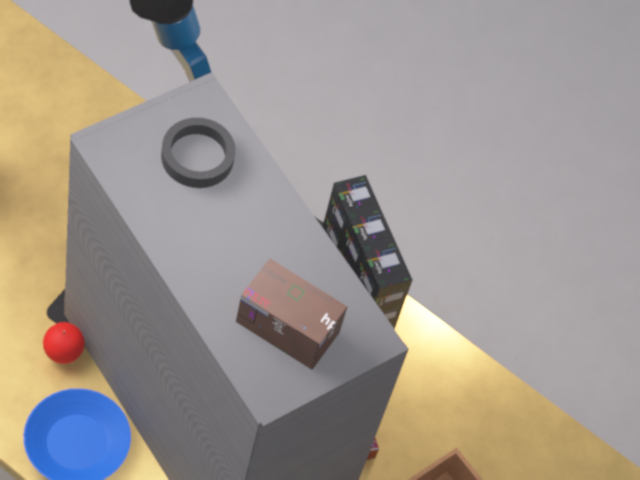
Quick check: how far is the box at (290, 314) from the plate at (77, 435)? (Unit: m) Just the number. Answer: 0.64
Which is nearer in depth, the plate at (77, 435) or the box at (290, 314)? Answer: box
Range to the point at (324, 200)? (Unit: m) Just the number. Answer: 4.04
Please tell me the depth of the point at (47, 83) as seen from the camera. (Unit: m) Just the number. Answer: 3.18
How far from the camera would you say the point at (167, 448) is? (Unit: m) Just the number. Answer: 2.76
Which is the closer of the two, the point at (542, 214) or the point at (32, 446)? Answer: point at (32, 446)
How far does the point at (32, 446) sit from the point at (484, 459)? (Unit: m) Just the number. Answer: 0.71
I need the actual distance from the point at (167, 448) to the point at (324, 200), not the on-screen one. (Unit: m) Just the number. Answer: 1.36
